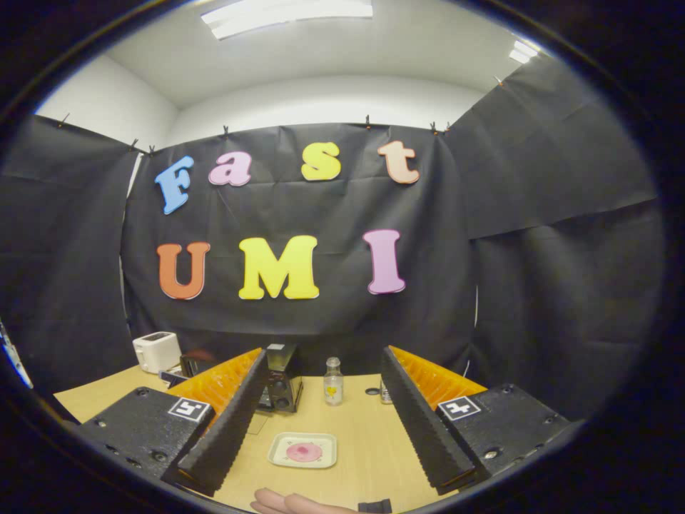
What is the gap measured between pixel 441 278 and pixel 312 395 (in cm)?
76.8

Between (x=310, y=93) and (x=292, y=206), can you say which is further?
(x=310, y=93)

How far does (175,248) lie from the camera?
33.16 inches

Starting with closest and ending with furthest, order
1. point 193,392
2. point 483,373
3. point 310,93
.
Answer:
point 193,392, point 483,373, point 310,93

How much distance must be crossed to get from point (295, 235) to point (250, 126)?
2.587ft

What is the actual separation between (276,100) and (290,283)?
1.582m

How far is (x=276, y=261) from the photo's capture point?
93.7 cm

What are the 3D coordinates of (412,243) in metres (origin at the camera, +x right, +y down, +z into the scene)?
(0.312, -0.067, 0.980)

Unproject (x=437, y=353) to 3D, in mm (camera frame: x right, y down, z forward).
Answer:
(463, 512, 928)

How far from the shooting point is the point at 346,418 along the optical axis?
0.514 meters

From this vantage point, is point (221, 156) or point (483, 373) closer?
point (483, 373)

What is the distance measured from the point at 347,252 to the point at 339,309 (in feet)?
0.906

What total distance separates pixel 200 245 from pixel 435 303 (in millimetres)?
1099

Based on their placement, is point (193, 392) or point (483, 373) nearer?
point (193, 392)

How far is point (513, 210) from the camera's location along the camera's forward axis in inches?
26.41

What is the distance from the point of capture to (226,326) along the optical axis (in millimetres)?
877

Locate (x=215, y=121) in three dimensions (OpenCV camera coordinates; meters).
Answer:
(-0.966, -1.232, 1.286)

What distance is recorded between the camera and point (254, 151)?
0.961 metres

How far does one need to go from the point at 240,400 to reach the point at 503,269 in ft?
3.179

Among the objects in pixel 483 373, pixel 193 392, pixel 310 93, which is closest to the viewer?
pixel 193 392

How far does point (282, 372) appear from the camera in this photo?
52.0cm

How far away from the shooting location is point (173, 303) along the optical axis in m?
0.834

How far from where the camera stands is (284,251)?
0.944m
